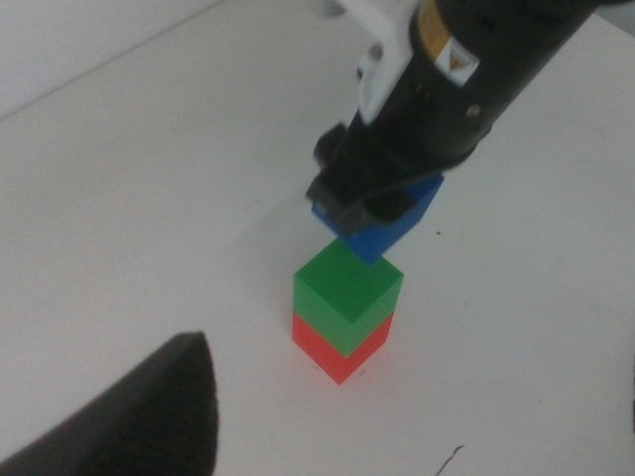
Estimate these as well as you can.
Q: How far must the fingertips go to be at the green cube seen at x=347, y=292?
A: My estimate: 0.295 m.
